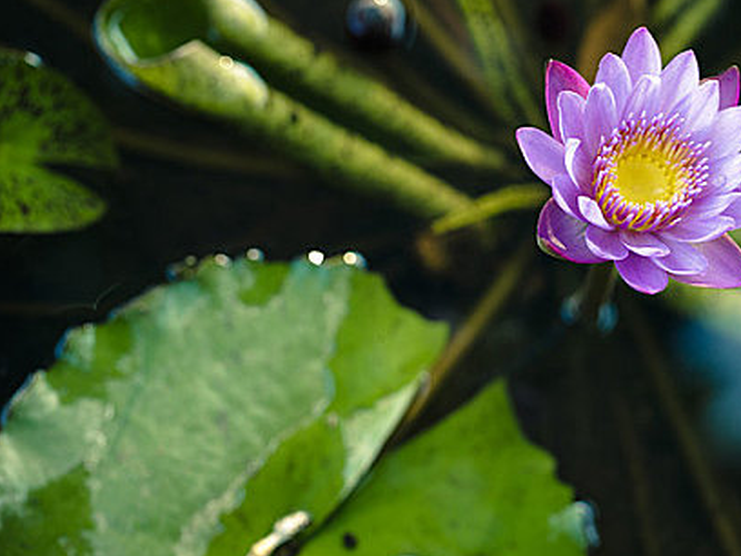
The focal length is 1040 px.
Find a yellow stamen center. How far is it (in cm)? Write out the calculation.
Position in the image: (647, 177)
Edges: (614, 169), (681, 186)
Size in pixels = sqrt((681 - 614)^2 + (186 - 169)^2) = 69 px
Real size ≈ 2.6 cm
Distance = focal length * real size / size in pixels = 1040 * 2.6 / 69 = 39.2 cm
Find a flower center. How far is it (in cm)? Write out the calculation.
Position in the image: (649, 173)
Edges: (618, 226), (676, 119)
Size in pixels = sqrt((676 - 618)^2 + (226 - 119)^2) = 122 px
Real size ≈ 4.6 cm
Distance = focal length * real size / size in pixels = 1040 * 4.6 / 122 = 39.2 cm
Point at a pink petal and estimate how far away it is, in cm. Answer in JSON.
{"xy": [721, 266], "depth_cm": 38.4}
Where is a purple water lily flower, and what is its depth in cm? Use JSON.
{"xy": [651, 169], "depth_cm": 39.9}
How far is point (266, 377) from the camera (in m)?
0.445
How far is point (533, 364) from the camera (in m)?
0.569
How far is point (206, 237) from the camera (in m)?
0.573
